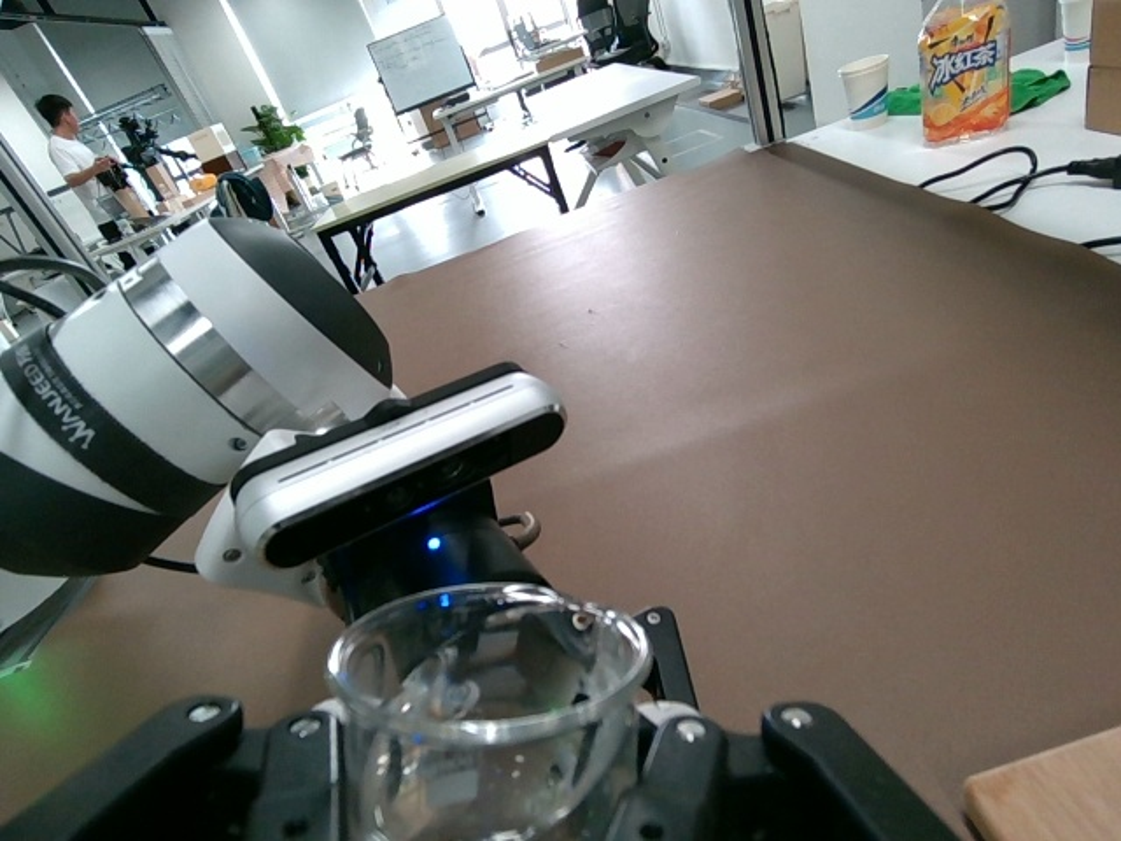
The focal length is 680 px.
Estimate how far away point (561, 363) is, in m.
0.695
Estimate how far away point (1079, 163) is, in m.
0.662
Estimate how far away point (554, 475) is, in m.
0.533
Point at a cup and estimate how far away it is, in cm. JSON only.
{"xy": [484, 692], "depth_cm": 14.5}
